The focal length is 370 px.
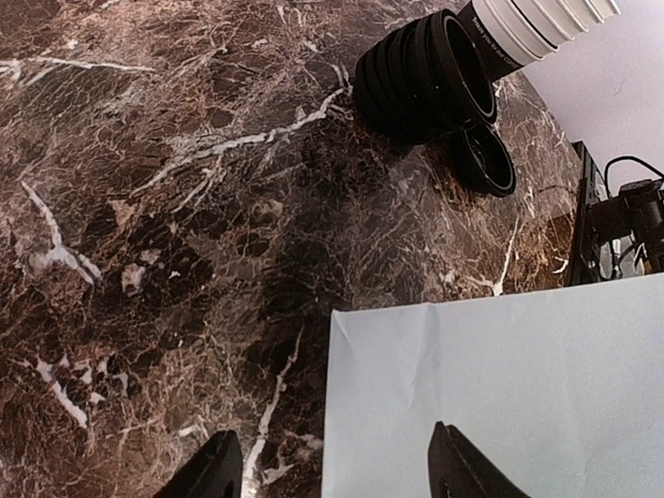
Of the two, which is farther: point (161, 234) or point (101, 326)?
point (161, 234)

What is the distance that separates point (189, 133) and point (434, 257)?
0.197 m

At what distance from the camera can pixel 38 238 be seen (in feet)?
0.474

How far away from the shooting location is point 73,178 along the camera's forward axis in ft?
0.525

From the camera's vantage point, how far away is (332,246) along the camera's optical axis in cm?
23.3

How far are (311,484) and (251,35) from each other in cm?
30.8

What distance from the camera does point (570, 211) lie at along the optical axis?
17.91 inches

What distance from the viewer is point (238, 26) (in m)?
0.239

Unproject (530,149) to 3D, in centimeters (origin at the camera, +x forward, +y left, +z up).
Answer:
(42.9, -26.3, 13.2)

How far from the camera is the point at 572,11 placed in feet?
0.660

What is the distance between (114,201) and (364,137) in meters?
0.182

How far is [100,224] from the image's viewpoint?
164 mm

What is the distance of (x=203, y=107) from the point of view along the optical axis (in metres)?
0.209

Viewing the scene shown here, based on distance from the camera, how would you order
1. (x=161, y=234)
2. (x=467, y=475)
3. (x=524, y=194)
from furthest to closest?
(x=524, y=194), (x=161, y=234), (x=467, y=475)

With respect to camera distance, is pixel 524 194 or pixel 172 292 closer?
pixel 172 292

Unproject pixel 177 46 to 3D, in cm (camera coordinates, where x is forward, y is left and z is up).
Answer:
(20.9, 10.4, 13.7)

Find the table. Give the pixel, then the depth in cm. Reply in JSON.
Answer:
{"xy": [153, 207], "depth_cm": 18.1}

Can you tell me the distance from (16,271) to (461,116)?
10.85 inches
